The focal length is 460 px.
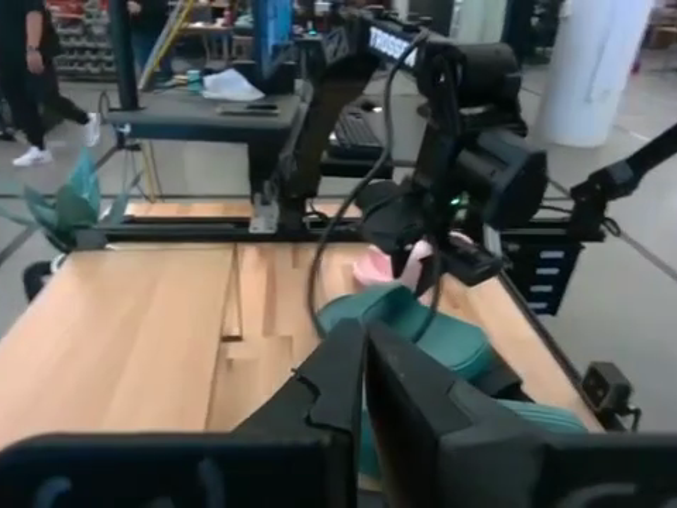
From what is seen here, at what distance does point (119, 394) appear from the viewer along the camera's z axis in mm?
343

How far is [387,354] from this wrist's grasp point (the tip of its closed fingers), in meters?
0.025

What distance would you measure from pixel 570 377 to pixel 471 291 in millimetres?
206

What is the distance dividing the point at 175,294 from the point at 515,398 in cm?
39.5

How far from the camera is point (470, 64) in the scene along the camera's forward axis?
1.265ft

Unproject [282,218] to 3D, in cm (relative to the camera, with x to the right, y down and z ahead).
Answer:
(-10.8, -6.9, 87.6)

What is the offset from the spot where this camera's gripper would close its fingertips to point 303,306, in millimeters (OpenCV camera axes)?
(-60, 62, 599)

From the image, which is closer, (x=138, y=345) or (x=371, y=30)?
(x=138, y=345)

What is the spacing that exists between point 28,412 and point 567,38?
434.0 cm

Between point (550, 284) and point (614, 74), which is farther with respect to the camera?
point (614, 74)

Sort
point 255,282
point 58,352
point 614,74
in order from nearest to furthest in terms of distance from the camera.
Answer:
point 58,352, point 255,282, point 614,74

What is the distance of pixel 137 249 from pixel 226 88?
86.5 centimetres

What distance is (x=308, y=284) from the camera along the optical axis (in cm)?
75.2

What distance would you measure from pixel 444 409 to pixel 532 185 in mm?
360

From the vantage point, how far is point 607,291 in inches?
89.09

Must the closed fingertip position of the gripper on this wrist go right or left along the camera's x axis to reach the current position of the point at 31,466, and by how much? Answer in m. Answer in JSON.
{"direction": "left", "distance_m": 0.029}

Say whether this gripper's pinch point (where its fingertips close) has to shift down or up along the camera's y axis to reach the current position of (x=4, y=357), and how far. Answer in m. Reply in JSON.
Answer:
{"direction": "down", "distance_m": 0.067}

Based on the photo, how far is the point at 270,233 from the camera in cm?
86.9

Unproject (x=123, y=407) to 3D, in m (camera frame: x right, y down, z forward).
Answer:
(-0.161, 0.115, 0.333)

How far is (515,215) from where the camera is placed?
397 mm

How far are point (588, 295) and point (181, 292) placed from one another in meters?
2.246

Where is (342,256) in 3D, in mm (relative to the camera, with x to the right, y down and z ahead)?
(6, 4, 844)

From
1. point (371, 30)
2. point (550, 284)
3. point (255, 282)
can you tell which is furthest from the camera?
point (550, 284)

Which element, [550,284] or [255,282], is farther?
[550,284]

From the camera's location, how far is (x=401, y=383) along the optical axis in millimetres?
73

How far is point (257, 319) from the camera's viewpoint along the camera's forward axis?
676 millimetres

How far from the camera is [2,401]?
0.332m
